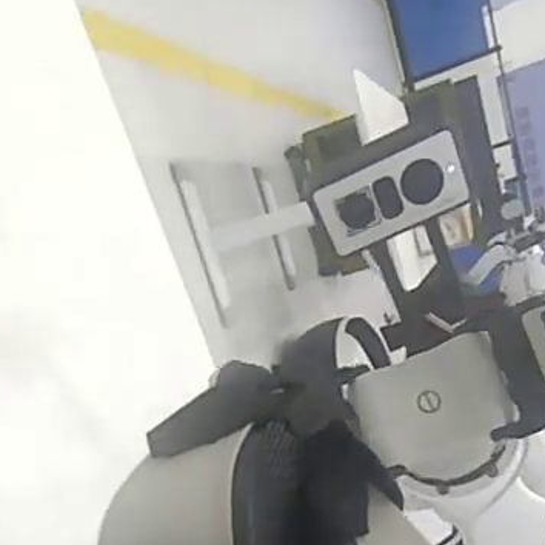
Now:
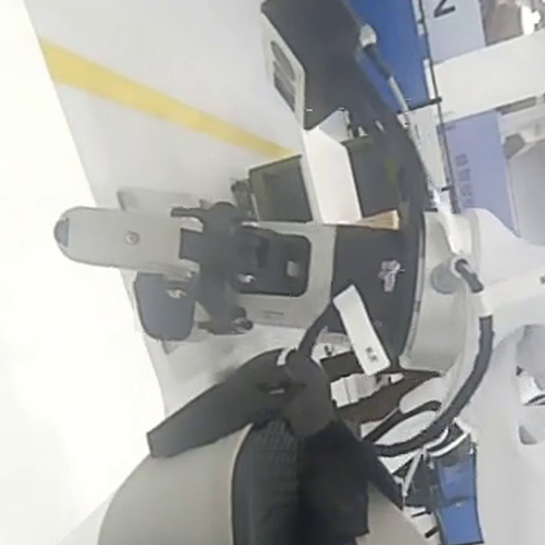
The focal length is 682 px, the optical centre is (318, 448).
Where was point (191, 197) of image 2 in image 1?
[245, 167]
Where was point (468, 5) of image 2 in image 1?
out of view
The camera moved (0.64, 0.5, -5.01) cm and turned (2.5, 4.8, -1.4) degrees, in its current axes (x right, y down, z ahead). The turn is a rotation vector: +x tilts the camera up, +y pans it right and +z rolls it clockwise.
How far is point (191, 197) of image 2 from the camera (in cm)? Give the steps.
Match in image 1: (245, 167)
Lens distortion: small
Corrected for the turn = (245, 167) rotated by (-2.5, -4.8, 1.4) degrees = (195, 196)
Disparity in x = 195 - 191 = 4 px, too small to triangulate
Estimated depth ≈ 260.2 cm
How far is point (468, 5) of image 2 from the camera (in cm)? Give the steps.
Match in image 1: out of view, so can't triangulate
Estimated depth ≈ 576.0 cm
